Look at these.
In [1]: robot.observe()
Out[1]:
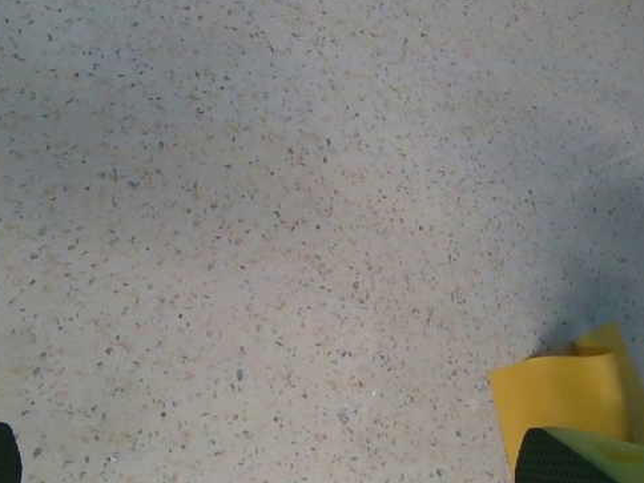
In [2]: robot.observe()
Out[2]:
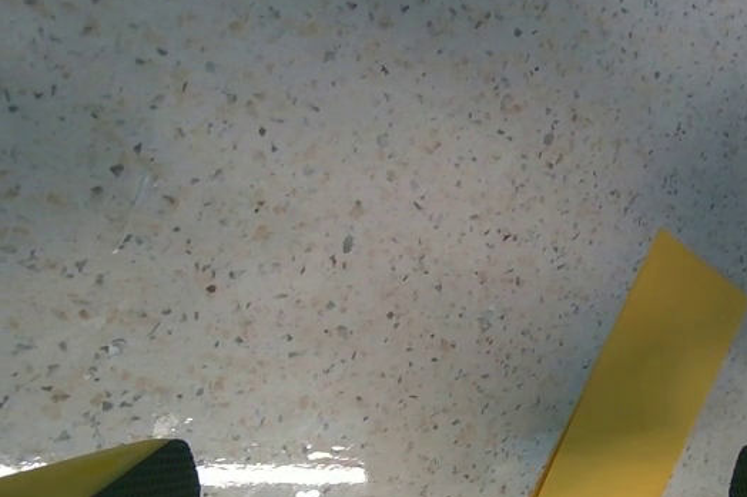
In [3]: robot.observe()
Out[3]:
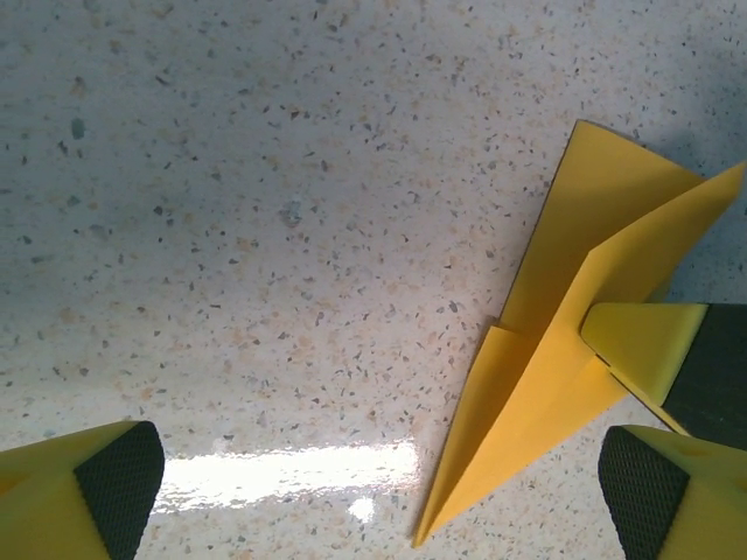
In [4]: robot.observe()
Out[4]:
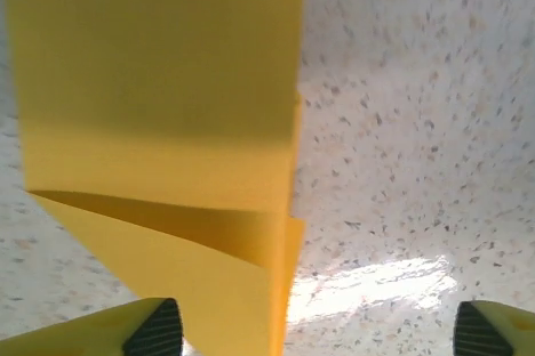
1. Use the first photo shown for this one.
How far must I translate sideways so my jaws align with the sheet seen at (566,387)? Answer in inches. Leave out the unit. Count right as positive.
7.3
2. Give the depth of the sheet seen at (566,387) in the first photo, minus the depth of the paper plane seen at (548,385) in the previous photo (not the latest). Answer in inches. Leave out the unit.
5.5
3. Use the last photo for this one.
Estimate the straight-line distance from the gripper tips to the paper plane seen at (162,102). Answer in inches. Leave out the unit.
3.8
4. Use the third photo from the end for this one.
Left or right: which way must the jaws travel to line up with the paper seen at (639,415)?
right
